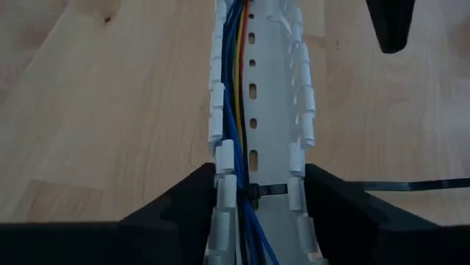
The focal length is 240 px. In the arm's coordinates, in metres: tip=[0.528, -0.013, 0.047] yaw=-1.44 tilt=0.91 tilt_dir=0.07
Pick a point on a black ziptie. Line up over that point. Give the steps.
Black ziptie: pixel (268, 191)
Going straight down, the gripper lands at: (256, 182)
Error right in the picture ≈ 0.005 m
Error up in the picture ≈ -0.005 m
Picture right, in the arm's axes = (cos(yaw), sin(yaw)) = (cos(-1.44), sin(-1.44)) = (0.130, -0.991)
Picture up, in the arm's axes = (-sin(yaw), cos(yaw)) = (0.991, 0.130)
Move = error right × picture right + error up × picture up = 0.005 × (0.130, -0.991) + (-0.005) × (0.991, 0.130) = (-0.004, -0.006) m
Target = tip + move = (0.528, -0.013) + (-0.004, -0.006) = (0.524, -0.019) m
Length of the move = √((-0.004)² + (-0.006)²) = 0.007 m
Lined up to begin with (within 0.02 m)? 0.007 < 0.02, so yes
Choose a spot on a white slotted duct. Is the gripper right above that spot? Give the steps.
White slotted duct: pixel (273, 96)
Going straight down, the gripper lands at: (256, 182)
Error right in the picture ≈ 0.011 m
Error up in the picture ≈ 0.050 m
Picture right, in the arm's axes = (cos(yaw), sin(yaw)) = (cos(-1.44), sin(-1.44)) = (0.130, -0.991)
Picture up, in the arm's axes = (-sin(yaw), cos(yaw)) = (0.991, 0.130)
Move = error right × picture right + error up × picture up = 0.011 × (0.130, -0.991) + 0.050 × (0.991, 0.130) = (0.051, -0.004) m
Target = tip + move = (0.528, -0.013) + (0.051, -0.004) = (0.579, -0.017) m
Length of the move = √(0.051² + (-0.004)²) = 0.051 m
Lined up (within 0.02 m)? 0.051 ≥ 0.02, so no
